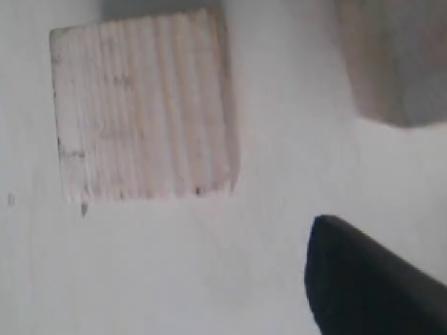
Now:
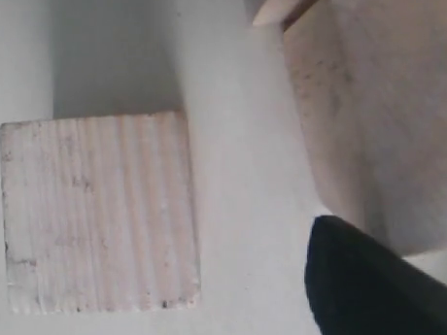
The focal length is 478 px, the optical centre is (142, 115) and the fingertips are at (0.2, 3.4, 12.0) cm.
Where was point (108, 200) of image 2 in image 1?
[146, 96]
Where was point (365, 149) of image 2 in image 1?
[387, 23]
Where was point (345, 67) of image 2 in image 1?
out of view
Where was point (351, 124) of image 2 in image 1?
[376, 3]
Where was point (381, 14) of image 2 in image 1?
out of view
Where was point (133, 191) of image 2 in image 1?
[168, 87]
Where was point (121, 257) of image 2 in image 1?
[158, 148]
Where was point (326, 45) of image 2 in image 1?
out of view
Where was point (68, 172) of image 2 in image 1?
[110, 71]
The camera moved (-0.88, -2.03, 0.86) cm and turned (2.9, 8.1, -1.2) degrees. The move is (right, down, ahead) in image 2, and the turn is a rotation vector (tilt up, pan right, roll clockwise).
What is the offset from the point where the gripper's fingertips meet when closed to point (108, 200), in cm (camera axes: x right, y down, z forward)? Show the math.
Same point in image 1: (146, 96)
Lens distortion: small
Without the rotation = (146, 96) rotated by (-2.9, -8.1, 1.2) degrees = (78, 120)
Parallax in y = 120 − 200 = -80 px
Pixels from centre = 120 − 115 = 5 px
Depth = (focal length × move down − pixels from centre × move ahead) / parallax = (478 × (-2.03) − 5 × 0.86) / (-80) = (-970.34 − 4.3) / (-80) = -974.64 / (-80) = 12.2 cm
Right of the camera = (x − centre x) × depth / focal length = (108 − 142) × 12.2 / 478 = -0.9 cm
Down from the camera = (y − centre y) × depth / focal length = (200 − 115) × 12.2 / 478 = 2.2 cm
Offset = (right, down, depth) − fingertips = (-0.9, 2.2, 12.2) − (0.2, 3.4, 12.0) = (-1.1, -1.2, 0.2) cm
Between the fingers? maybe
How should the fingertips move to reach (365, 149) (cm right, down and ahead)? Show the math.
Same point in image 1: (387, 23)
Lens distortion: small
Without the rotation = (387, 23) rotated by (-2.9, -8.1, 1.2) degrees = (307, 57)
Parallax in y = 57 − 149 = -92 px
Pixels from centre = 57 − 115 = -58 px
Depth = (focal length × move down − pixels from centre × move ahead) / parallax = (478 × (-2.03) − (-58) × 0.86) / (-92) = (-970.34 − (-49.88)) / (-92) = -920.46 / (-92) = 10.0 cm
Right of the camera = (x − centre x) × depth / focal length = (365 − 142) × 10.0 / 478 = 4.7 cm
Down from the camera = (y − centre y) × depth / focal length = (149 − 115) × 10.0 / 478 = 0.7 cm
Offset = (right, down, depth) − fingertips = (4.7, 0.7, 10.0) − (0.2, 3.4, 12.0) = (4.5, -2.7, -2.0) cm
Between the fingers? no
